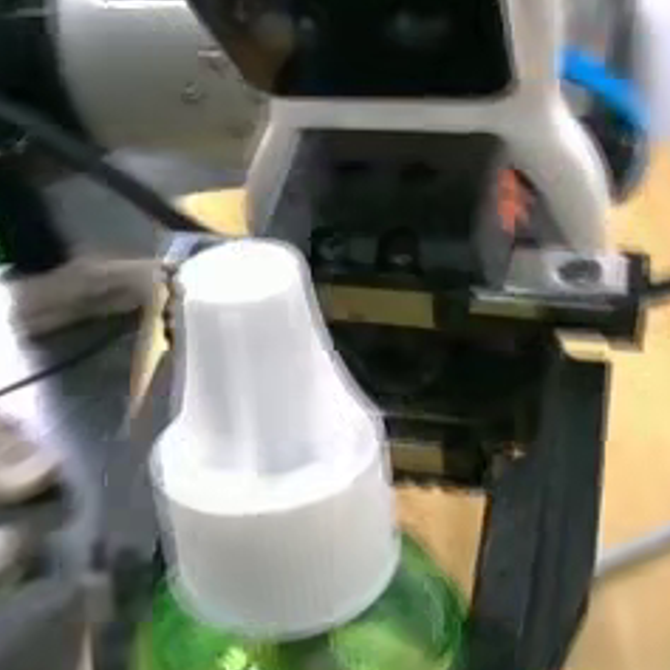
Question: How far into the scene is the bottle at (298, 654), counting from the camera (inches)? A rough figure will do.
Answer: 5in

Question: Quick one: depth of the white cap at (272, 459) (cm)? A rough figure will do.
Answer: 11cm

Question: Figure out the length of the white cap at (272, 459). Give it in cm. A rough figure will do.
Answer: 4cm

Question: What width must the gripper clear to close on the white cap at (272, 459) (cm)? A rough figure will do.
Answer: 2cm

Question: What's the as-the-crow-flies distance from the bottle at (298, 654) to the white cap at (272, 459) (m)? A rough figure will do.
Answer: 0.02m

